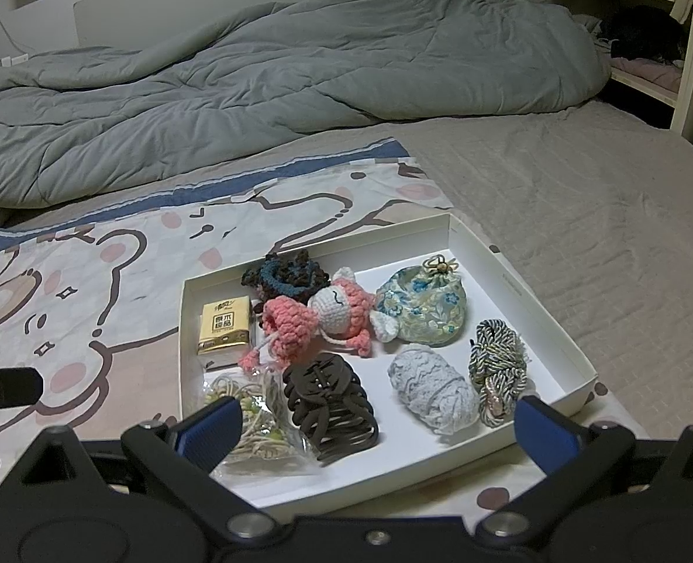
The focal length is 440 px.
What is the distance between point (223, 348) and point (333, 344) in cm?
10.5

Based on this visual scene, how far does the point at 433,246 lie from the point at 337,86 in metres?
0.49

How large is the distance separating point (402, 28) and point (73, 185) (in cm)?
86.3

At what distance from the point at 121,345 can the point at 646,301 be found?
24.21 inches

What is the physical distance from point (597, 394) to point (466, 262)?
0.706 feet

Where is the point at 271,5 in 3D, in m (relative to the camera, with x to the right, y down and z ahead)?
(-0.222, -0.759, 1.016)

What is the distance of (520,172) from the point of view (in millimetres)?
692

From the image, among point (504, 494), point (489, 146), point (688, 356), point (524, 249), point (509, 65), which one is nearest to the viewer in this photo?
point (504, 494)

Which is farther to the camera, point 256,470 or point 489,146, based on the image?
point 489,146

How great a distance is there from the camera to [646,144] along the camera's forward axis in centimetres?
74.4

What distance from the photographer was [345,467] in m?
0.31

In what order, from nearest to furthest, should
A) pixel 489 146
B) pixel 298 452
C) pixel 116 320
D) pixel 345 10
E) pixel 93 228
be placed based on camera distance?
1. pixel 298 452
2. pixel 116 320
3. pixel 93 228
4. pixel 489 146
5. pixel 345 10

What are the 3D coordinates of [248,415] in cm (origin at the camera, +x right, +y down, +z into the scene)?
(-7.8, 10.5, 32.5)

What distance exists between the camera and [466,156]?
29.36 inches

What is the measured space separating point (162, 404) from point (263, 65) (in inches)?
29.59

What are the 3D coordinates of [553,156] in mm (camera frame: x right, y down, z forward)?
(384, -239, 730)

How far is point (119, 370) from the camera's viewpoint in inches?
16.22

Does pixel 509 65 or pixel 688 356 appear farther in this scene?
pixel 509 65

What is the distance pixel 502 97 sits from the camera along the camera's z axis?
2.874ft

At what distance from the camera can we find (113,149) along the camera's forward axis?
2.447ft

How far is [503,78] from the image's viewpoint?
87.7 centimetres

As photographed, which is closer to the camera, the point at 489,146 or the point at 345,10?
the point at 489,146

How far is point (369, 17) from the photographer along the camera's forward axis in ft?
3.22
